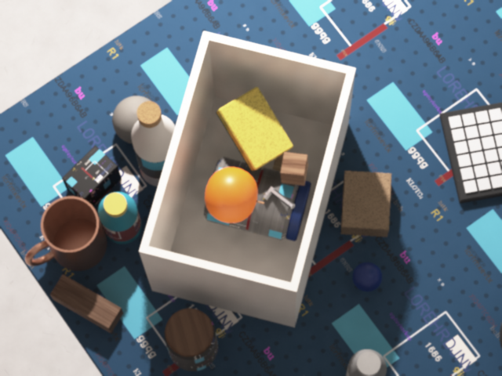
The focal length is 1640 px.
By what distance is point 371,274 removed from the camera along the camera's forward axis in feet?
7.174

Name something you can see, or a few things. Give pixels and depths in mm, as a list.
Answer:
- hex key [278,197]: 2133 mm
- bottle [120,218]: 2156 mm

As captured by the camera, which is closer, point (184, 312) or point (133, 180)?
point (184, 312)

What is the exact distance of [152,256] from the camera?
6.631 feet

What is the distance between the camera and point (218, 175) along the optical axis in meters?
2.093

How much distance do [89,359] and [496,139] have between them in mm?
1131

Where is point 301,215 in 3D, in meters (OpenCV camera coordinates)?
(0.066, 0.035, 2.149)

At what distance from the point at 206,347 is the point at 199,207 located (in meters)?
0.241

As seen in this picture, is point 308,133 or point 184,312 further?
point 308,133

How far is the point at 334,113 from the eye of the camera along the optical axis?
2.234 meters

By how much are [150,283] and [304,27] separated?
1.438 feet

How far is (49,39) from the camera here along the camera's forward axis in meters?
3.286

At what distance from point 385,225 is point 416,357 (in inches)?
7.13

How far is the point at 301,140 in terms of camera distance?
7.477 ft

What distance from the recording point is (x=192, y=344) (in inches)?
82.36

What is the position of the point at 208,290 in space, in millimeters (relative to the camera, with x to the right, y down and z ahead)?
(-55, 133, 2125)

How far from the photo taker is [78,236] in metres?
2.244
